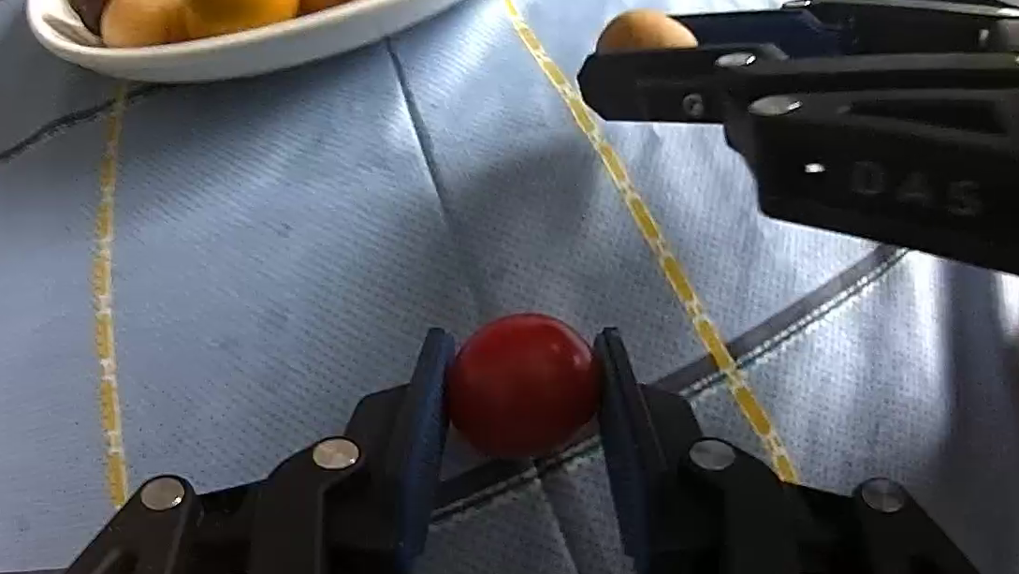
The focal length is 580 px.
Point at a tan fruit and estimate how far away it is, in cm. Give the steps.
Location: (643, 31)
Edge pixels: (602, 32), (685, 27)
Apparent size = sqrt((685 - 602)**2 + (32 - 27)**2) = 83 px
Real size ~ 2.3 cm
Distance = focal length * real size / apparent size = 580 * 2.3 / 83 = 16.1 cm
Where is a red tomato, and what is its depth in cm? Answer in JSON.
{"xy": [523, 382], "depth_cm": 10.2}
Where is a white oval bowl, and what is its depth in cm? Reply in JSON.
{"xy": [343, 29], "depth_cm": 15.6}
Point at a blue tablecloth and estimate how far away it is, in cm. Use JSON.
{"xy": [250, 244], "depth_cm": 14.8}
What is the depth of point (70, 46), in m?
0.142
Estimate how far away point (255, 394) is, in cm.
12.4
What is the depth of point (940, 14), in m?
0.113
